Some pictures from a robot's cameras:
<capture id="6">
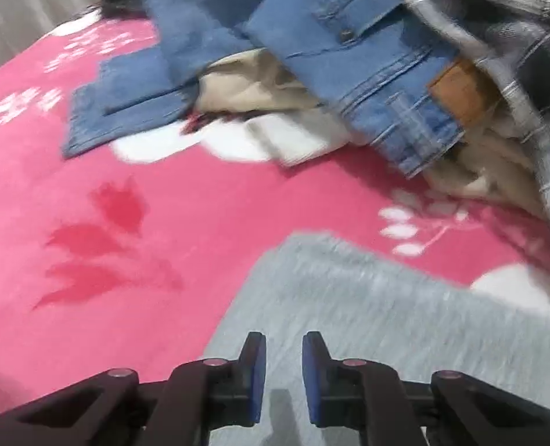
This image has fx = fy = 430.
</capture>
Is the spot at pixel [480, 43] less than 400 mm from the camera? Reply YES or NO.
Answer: YES
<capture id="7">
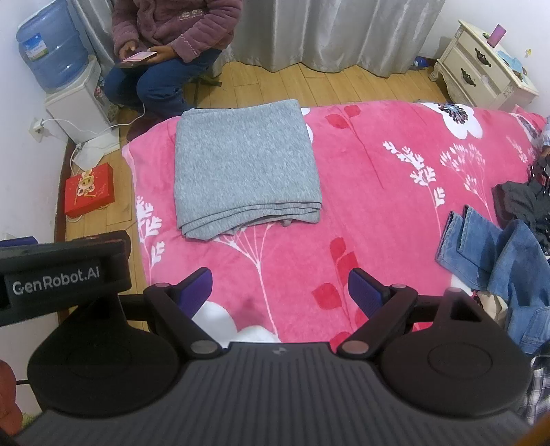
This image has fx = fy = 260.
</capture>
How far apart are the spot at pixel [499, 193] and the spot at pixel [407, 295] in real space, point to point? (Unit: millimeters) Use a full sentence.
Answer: A straight line from the spot at pixel [499, 193] to the spot at pixel [407, 295] would be 696 mm long.
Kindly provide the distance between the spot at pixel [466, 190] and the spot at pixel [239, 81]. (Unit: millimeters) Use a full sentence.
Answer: Going straight from the spot at pixel [466, 190] to the spot at pixel [239, 81] covers 1142 mm.
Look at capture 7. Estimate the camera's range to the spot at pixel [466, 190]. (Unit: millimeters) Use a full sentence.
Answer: The spot at pixel [466, 190] sits 500 mm from the camera.
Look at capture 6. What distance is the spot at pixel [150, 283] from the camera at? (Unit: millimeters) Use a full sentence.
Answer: Measured from the camera, the spot at pixel [150, 283] is 287 mm away.
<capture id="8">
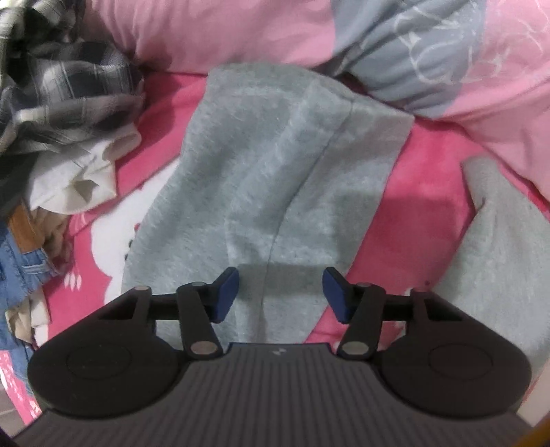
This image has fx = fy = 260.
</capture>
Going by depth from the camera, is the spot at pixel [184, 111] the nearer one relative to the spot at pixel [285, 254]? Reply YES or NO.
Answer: NO
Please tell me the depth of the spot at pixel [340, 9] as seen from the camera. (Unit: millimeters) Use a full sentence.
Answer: The distance between the camera and the spot at pixel [340, 9] comes out to 128 mm.
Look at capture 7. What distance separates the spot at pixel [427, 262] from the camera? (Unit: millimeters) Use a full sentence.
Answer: Along the camera's viewing axis, the spot at pixel [427, 262] is 440 mm out.
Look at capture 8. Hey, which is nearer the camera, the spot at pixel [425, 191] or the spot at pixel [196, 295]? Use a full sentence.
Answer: Comparing the spot at pixel [425, 191] with the spot at pixel [196, 295], the nearer to the camera is the spot at pixel [196, 295].
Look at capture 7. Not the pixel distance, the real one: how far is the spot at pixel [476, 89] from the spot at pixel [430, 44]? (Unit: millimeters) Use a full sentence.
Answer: The spot at pixel [476, 89] and the spot at pixel [430, 44] sit about 470 mm from each other.
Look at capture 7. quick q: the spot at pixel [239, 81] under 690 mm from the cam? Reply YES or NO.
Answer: NO
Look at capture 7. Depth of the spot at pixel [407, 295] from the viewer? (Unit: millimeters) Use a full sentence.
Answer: The camera is separated from the spot at pixel [407, 295] by 80 mm.
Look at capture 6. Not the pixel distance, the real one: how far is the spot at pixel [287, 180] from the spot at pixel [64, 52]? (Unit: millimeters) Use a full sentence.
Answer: The segment joining the spot at pixel [287, 180] and the spot at pixel [64, 52] has a length of 513 mm.
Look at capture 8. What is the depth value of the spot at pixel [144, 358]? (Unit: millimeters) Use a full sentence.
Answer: The picture puts the spot at pixel [144, 358] at a depth of 46 mm.
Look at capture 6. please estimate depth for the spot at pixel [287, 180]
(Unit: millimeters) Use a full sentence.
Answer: The spot at pixel [287, 180] appears at a camera distance of 321 mm.
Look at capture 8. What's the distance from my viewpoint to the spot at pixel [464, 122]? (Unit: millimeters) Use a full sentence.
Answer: Relative to the camera, the spot at pixel [464, 122] sits at a depth of 163 mm.
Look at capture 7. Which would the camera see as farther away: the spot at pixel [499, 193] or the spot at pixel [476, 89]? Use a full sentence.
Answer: Depth comparison of the spot at pixel [499, 193] and the spot at pixel [476, 89]: the farther is the spot at pixel [476, 89].
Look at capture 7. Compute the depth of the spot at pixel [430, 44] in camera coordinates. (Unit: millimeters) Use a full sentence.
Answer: The estimated depth of the spot at pixel [430, 44] from the camera is 1195 mm.
